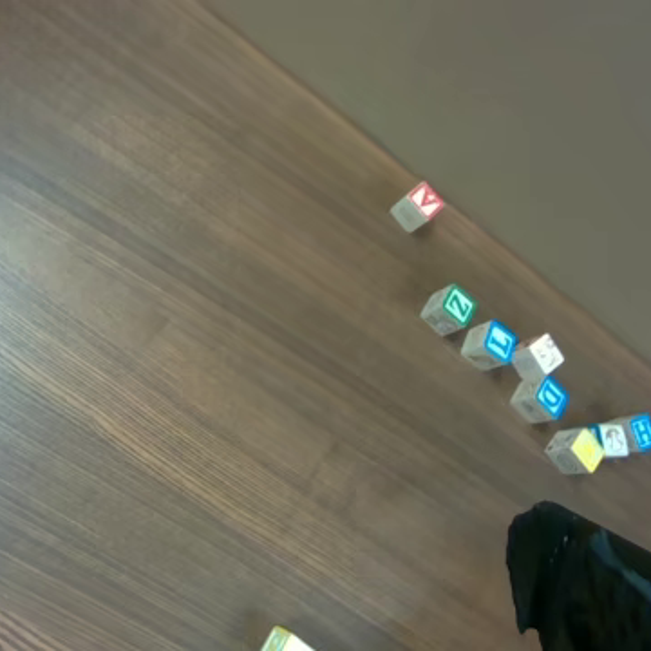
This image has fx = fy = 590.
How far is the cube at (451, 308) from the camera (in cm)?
50.6
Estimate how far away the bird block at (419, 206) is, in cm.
52.4
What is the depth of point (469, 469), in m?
0.506
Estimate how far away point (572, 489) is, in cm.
53.9
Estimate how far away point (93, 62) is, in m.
0.500
